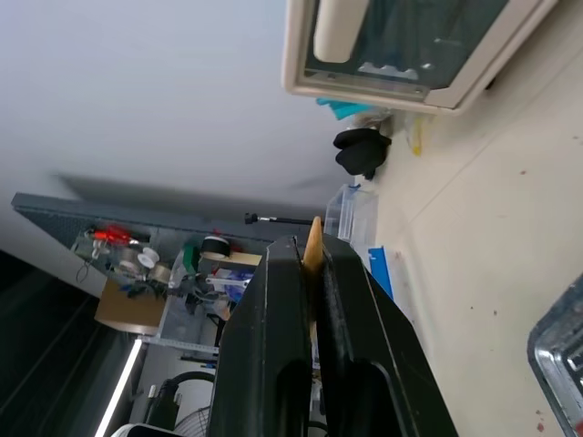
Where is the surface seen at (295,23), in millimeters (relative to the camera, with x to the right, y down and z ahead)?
(7, -144, 266)

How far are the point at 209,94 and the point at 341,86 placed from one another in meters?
0.599

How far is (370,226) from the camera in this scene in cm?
65.8

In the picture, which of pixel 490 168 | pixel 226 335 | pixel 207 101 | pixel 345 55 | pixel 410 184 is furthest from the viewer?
pixel 207 101

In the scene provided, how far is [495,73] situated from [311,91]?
5.92 inches

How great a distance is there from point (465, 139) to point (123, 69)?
76.5 cm

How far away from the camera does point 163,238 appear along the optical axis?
1321 millimetres

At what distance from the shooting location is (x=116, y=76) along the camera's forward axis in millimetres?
841

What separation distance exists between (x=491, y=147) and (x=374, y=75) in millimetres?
127

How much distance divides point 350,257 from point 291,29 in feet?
0.804

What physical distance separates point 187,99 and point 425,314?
73.1 centimetres

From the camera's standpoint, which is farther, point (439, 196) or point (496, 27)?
point (439, 196)

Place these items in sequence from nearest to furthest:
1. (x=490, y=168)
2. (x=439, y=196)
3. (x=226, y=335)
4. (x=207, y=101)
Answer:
(x=226, y=335) < (x=490, y=168) < (x=439, y=196) < (x=207, y=101)

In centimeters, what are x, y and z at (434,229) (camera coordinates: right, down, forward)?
(17.6, 1.6, 42.3)

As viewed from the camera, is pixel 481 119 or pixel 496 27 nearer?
pixel 496 27

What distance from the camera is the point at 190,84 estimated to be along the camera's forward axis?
83.1 cm

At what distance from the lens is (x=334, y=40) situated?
0.237 m

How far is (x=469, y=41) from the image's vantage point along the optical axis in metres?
0.272

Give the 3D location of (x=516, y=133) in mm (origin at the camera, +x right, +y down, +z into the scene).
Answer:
(190, -69, 292)

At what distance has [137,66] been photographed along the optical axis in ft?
2.665

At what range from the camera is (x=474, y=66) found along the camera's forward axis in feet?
0.930

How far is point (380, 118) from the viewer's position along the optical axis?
0.642 meters

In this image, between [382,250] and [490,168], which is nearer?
[490,168]
